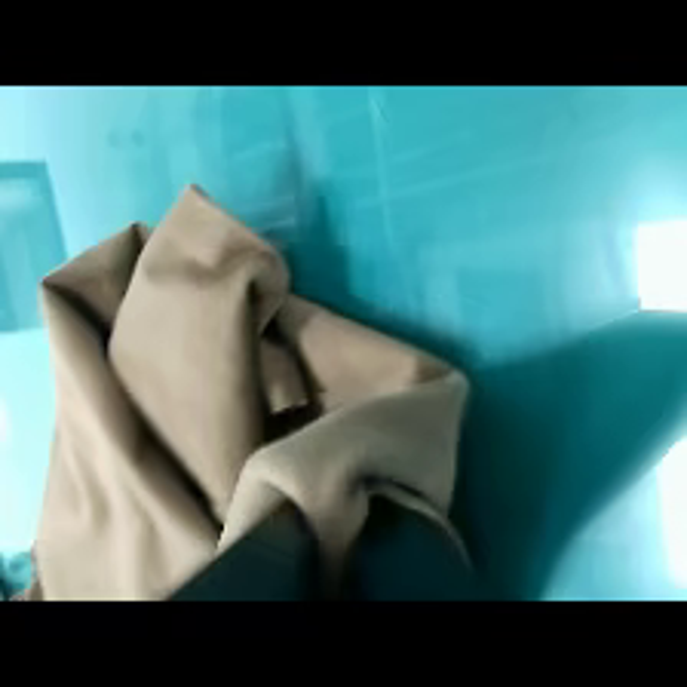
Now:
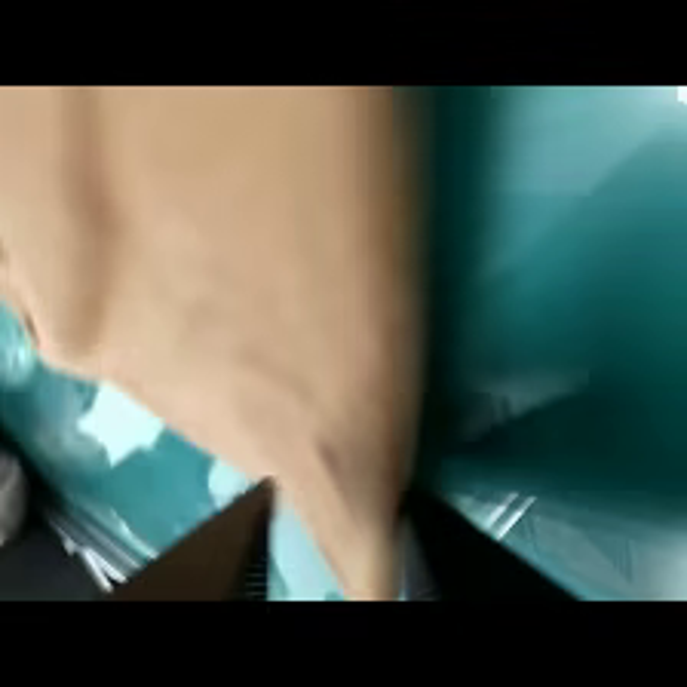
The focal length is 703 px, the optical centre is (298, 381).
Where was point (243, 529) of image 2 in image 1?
on the gripper
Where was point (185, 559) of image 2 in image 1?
on the gripper
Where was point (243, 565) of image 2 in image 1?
on the gripper
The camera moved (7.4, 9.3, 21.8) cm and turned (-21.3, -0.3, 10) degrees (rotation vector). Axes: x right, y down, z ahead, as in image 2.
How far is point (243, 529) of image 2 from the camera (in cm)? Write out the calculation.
Match in image 1: it moves with the camera, so can't triangulate
Depth by eye ≈ 16.0 cm
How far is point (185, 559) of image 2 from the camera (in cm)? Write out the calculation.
Match in image 1: it moves with the camera, so can't triangulate
Depth by eye ≈ 14.2 cm
